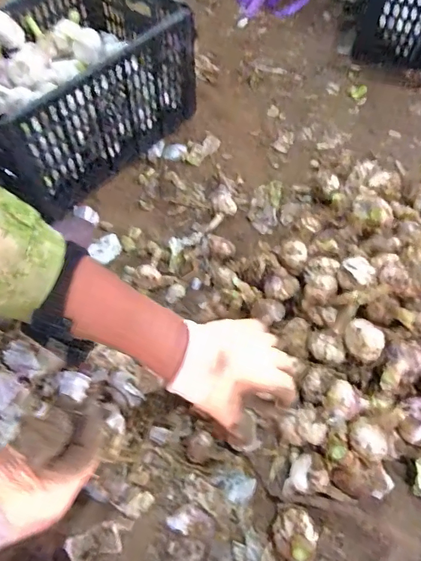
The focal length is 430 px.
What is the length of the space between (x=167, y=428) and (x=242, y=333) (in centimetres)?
24.3

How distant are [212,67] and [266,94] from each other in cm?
15.7

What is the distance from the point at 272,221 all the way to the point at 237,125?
12.94 inches

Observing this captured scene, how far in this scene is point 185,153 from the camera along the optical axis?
89.3 centimetres

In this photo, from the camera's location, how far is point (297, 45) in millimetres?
1122

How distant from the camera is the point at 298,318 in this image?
2.068 ft

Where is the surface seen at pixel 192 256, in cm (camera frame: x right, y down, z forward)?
(-3.2, -4.2, 75.0)

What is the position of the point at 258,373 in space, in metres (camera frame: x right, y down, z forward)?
(0.045, 0.089, 0.409)

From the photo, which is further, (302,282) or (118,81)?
(118,81)

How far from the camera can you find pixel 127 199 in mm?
852

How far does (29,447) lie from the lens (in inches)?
11.43

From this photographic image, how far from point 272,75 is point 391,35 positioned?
0.896 feet

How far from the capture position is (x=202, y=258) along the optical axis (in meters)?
0.750

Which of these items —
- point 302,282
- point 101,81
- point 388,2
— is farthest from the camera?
point 388,2

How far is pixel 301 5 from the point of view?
114.9cm

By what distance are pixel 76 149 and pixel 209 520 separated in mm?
635

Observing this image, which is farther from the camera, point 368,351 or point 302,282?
point 302,282

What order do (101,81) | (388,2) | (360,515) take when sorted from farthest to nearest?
(388,2)
(101,81)
(360,515)

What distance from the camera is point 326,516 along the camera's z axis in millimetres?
535

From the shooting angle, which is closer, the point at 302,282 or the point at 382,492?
the point at 382,492

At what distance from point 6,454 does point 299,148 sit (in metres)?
0.836

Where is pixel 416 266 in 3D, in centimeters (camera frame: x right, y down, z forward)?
(27.4, -1.9, 58.3)

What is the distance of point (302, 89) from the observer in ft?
3.396
